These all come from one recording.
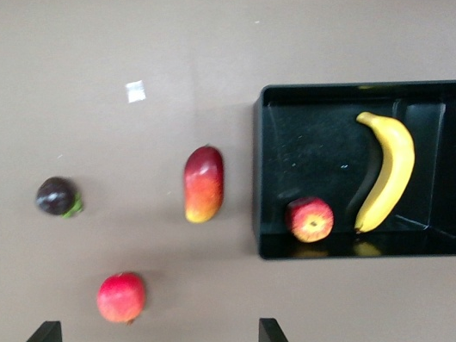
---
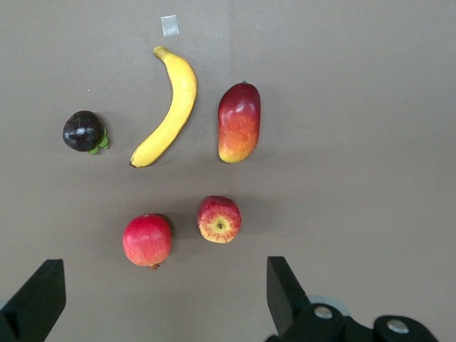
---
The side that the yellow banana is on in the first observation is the right.
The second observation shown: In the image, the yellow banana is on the left.
